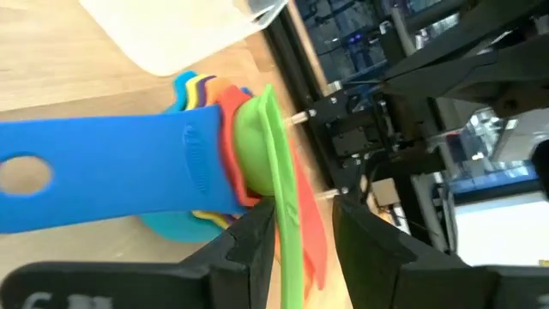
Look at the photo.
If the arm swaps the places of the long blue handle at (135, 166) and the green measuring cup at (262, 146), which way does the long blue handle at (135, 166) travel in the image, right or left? right
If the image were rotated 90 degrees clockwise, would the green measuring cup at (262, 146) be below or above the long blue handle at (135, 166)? below
